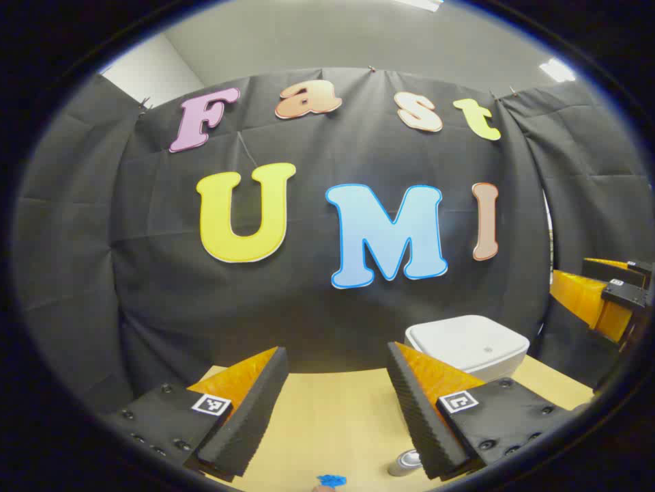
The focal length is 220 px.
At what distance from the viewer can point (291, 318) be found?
2.060ft

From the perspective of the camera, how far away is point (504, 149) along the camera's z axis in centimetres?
65.1

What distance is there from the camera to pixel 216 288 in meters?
0.622

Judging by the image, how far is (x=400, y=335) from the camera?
0.632 meters

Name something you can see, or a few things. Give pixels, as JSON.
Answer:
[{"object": "can", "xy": [404, 462]}]

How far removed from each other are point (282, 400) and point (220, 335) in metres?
0.320

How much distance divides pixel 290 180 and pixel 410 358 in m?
0.637

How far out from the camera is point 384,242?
2.067 feet

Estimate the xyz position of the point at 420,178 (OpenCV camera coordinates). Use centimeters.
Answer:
(30.3, -25.6, 64.2)

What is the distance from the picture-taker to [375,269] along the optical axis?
0.631 m

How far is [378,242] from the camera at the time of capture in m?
0.630

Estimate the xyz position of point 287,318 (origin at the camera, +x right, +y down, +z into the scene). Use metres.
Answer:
(-0.124, 0.249, 0.628)

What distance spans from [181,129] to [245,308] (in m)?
0.881

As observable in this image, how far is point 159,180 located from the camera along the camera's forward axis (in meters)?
0.640

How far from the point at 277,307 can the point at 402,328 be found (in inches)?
15.96
